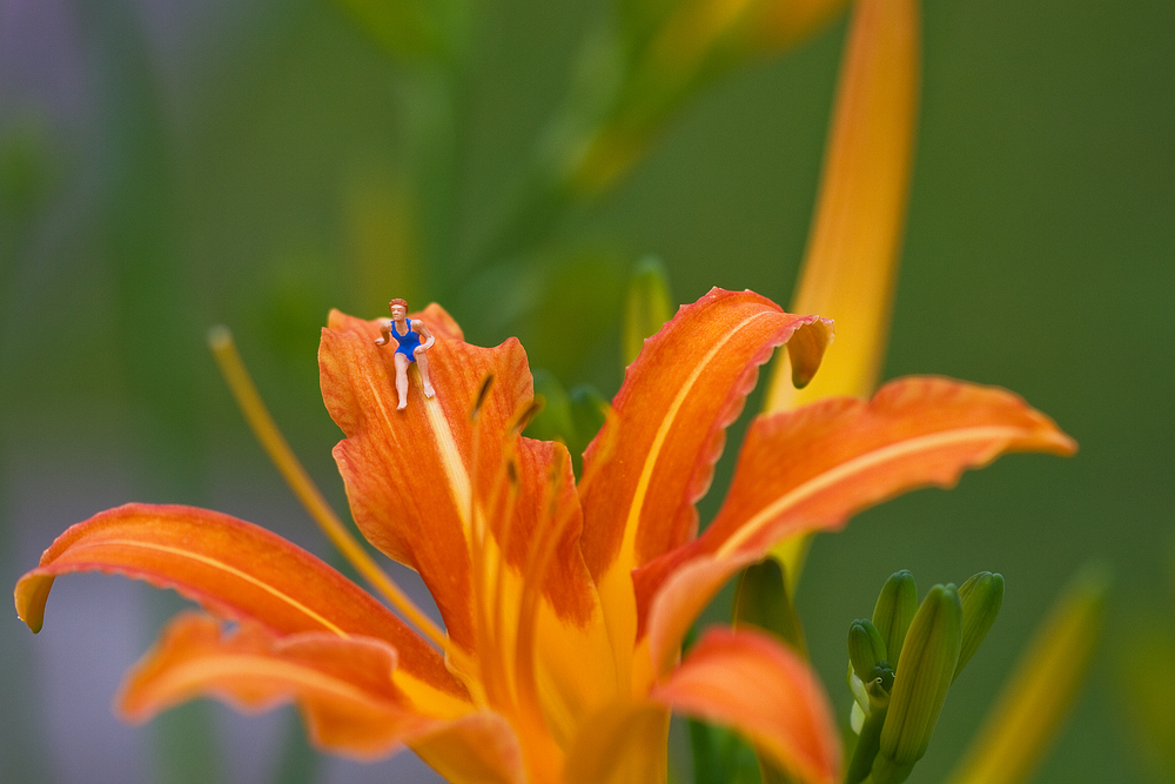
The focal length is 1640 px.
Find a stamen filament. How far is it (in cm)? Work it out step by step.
Position in the image: (307, 486)
Endpoints: (208, 333), (450, 652)
Apparent size = sqrt((450 - 208)**2 + (652 - 333)**2) = 400 px
Actual size ~ 6.8 cm
Depth = focal length * actual size / apparent size = 1640 * 6.8 / 400 = 27.9 cm
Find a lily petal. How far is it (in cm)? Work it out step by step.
Position in the image: (230, 578)
Endpoints: (65, 533), (463, 688)
Apparent size = sqrt((463 - 65)**2 + (688 - 533)**2) = 427 px
Actual size ~ 6.8 cm
Depth = focal length * actual size / apparent size = 1640 * 6.8 / 427 = 26.1 cm
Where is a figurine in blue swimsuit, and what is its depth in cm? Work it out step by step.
Position in the image: (407, 347)
Endpoints: (397, 299), (407, 406)
Apparent size = sqrt((407 - 397)**2 + (406 - 299)**2) = 107 px
Actual size ~ 1.9 cm
Depth = focal length * actual size / apparent size = 1640 * 1.9 / 107 = 29.1 cm
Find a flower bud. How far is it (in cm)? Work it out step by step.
Position in the image: (920, 684)
Endpoints: (890, 783), (951, 585)
Apparent size = sqrt((951 - 890)**2 + (783 - 585)**2) = 207 px
Actual size ~ 3.3 cm
Depth = focal length * actual size / apparent size = 1640 * 3.3 / 207 = 26.1 cm
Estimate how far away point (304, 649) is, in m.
0.239
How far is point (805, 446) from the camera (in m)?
0.256
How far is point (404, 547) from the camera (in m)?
0.275
